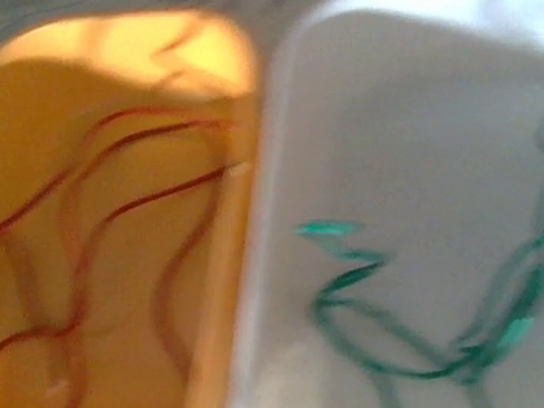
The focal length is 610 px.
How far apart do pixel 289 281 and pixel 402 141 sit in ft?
0.325

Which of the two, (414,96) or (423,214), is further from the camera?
(414,96)

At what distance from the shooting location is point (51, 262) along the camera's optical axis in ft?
1.099

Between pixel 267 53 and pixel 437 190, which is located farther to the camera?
pixel 267 53

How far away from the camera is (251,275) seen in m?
0.238

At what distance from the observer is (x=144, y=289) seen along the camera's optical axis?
31.5 cm

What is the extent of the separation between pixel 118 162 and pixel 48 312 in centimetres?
9.5

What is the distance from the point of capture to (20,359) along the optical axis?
0.314m

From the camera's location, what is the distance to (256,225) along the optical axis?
24.7cm

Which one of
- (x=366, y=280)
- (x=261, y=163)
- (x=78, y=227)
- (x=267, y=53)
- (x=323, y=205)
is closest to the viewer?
(x=261, y=163)

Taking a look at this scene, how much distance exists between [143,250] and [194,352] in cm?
6.6

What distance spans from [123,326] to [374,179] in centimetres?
15.0

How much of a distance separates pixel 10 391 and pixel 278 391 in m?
0.152

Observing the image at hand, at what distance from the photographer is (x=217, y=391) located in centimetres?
22.8

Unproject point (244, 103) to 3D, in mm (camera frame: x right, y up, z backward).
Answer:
(-13, 44, -274)

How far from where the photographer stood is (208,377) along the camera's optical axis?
227mm

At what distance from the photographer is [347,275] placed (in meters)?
0.293

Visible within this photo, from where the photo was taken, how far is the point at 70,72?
1.148ft

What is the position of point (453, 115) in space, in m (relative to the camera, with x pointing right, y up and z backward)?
(0.093, 0.045, -0.319)

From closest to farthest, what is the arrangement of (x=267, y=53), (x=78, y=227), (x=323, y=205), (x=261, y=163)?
1. (x=261, y=163)
2. (x=323, y=205)
3. (x=78, y=227)
4. (x=267, y=53)

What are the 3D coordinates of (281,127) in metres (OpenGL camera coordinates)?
(0.004, 0.032, -0.266)

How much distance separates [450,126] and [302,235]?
0.095 meters
